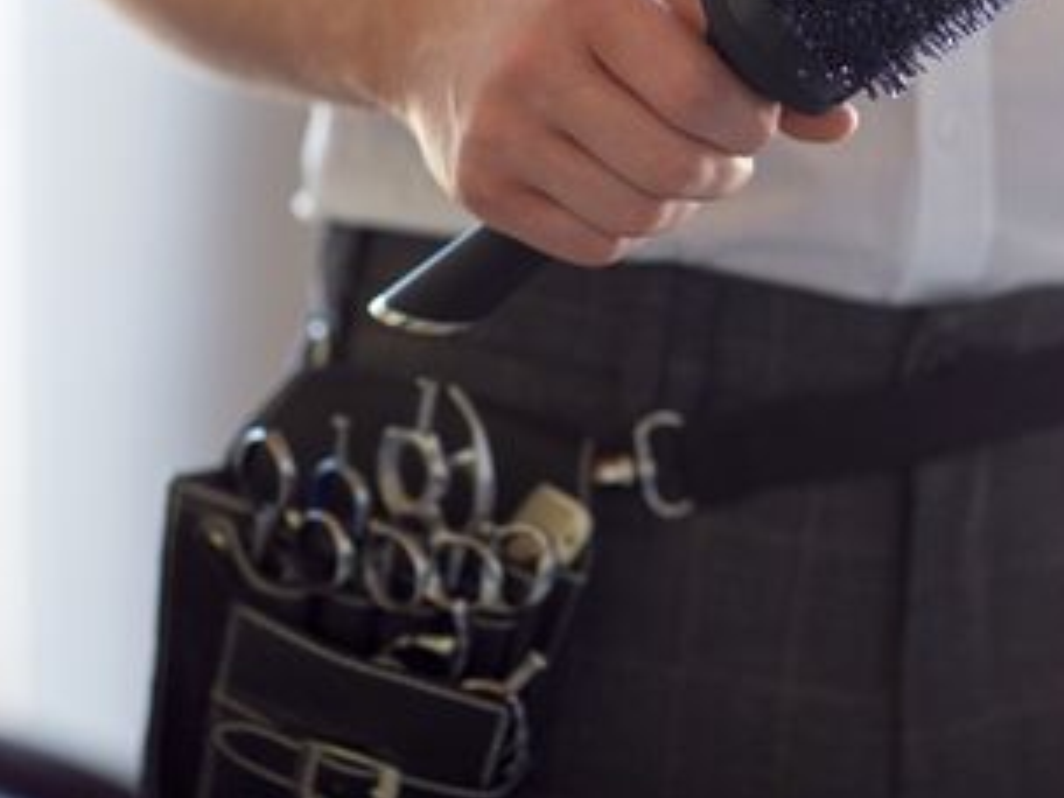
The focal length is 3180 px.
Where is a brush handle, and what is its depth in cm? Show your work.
Position in the image: (512, 260)
Endpoints: (393, 327), (778, 19)
Size in pixels = √((778 − 393)² + (327 − 19)²) = 493 px
Real size ≈ 13.2 cm
Distance = focal length × real size / size in pixels = 3180 × 13.2 / 493 = 85.1 cm
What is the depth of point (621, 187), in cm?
80.5
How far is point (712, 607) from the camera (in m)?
0.97
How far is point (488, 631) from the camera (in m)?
0.94
